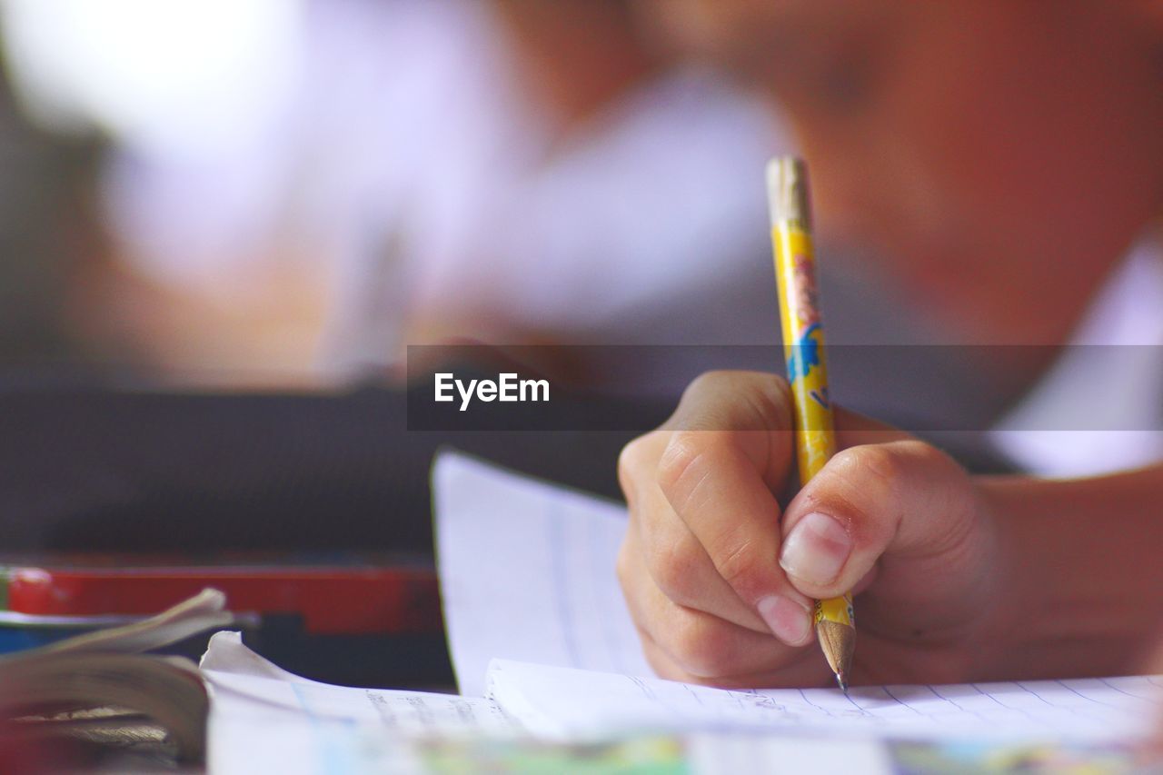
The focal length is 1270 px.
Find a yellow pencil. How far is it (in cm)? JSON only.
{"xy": [805, 368], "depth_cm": 29.6}
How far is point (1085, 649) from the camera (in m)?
0.316
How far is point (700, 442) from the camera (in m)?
0.277
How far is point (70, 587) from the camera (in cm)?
29.1
